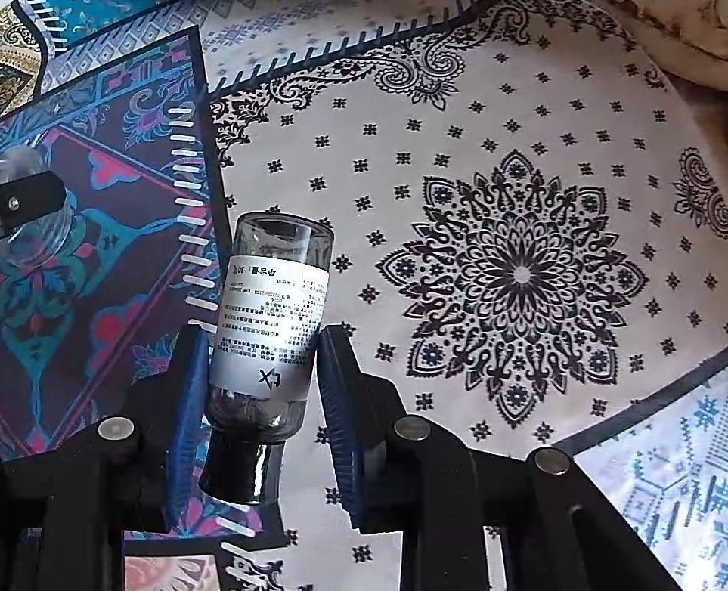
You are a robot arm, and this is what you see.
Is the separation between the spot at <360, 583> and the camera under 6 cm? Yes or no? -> no
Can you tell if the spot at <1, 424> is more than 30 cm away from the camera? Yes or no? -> no
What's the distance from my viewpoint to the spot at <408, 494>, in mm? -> The depth is 72 mm.
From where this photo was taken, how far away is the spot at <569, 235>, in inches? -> It's about 6.8 in away.
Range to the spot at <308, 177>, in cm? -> About 19.3 cm from the camera.
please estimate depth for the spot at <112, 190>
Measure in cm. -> About 20.2 cm.
